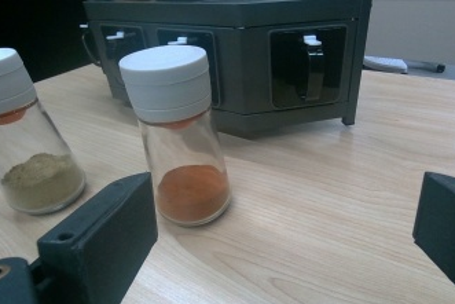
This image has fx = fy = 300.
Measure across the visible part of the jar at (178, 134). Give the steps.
Actual size ≈ 5.7 cm
Edges: (143, 144), (213, 126)
Apparent size = √((213 - 143)² + (144 - 126)²) = 72 px
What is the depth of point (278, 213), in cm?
27.6
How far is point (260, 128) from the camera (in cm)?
37.0
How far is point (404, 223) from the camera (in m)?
0.266
